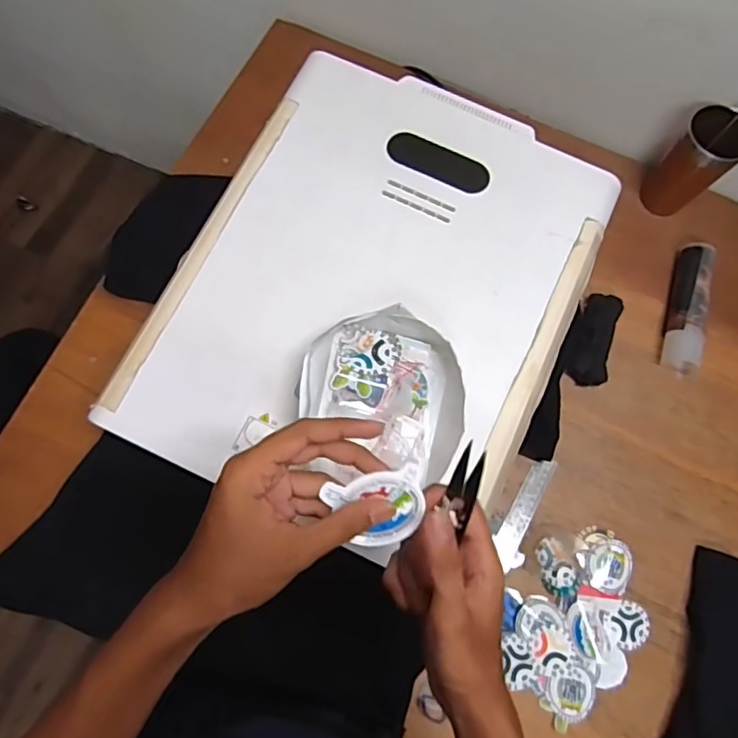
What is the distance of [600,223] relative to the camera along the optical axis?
633mm

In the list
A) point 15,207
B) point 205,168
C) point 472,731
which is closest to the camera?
point 472,731

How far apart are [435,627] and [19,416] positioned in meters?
0.624

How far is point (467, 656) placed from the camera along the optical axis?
13.24 inches

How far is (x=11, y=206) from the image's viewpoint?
1681mm

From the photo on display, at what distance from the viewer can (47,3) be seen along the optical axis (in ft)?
5.741

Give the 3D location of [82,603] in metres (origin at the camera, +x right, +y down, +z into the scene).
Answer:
(-0.295, 0.242, 0.581)

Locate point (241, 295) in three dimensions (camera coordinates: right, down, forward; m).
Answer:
(-0.135, -0.078, 0.598)

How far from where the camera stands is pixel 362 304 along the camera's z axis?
60.9 cm

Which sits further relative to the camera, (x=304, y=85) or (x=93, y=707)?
(x=304, y=85)

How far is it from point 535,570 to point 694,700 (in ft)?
0.732

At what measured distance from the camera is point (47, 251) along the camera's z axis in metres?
1.663

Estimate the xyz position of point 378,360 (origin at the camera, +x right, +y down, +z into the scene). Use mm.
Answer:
(10, -8, 562)

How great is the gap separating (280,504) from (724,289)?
739 millimetres

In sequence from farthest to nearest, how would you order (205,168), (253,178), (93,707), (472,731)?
(205,168), (253,178), (472,731), (93,707)

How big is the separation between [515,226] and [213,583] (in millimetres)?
484

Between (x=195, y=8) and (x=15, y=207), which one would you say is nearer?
(x=15, y=207)

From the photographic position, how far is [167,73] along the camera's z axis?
1.929m

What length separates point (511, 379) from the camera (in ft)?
1.897

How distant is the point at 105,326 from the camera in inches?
29.63

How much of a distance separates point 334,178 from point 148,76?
5.454ft

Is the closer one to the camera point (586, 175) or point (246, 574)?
point (246, 574)
